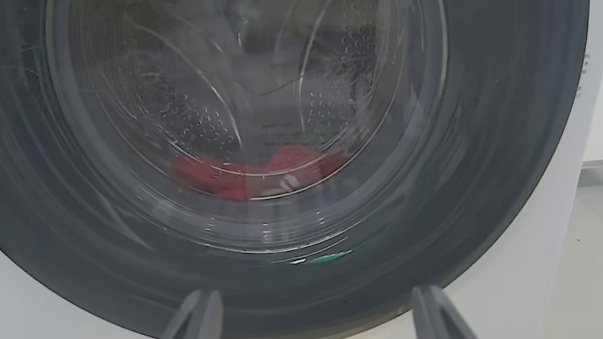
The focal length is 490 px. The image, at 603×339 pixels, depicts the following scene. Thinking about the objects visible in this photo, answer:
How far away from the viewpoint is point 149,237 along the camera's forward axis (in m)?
0.381

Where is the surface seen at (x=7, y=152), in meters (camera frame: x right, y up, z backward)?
(-0.200, 0.011, -0.335)

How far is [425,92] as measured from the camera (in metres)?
0.385

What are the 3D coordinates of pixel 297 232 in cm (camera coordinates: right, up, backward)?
(-0.3, -5.7, -42.1)

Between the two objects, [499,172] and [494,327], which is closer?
[499,172]

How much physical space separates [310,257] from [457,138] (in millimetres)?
147

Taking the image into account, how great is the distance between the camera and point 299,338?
40.3 cm

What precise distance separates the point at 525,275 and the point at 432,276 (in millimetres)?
134

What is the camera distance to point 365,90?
418 millimetres

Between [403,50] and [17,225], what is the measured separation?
311 millimetres

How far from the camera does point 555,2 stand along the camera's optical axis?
1.051 feet

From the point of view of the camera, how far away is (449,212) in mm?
377

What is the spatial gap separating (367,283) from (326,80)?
174mm

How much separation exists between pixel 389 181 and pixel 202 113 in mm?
172

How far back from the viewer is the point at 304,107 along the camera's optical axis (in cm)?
43.6

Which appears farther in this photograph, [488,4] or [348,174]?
[348,174]

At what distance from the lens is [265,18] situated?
395 mm

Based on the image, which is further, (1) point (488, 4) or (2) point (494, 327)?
(2) point (494, 327)

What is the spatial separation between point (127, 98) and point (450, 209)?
0.896 ft

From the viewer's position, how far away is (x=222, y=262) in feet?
1.283

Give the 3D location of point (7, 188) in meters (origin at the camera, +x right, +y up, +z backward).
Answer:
(-0.202, -0.014, -0.336)
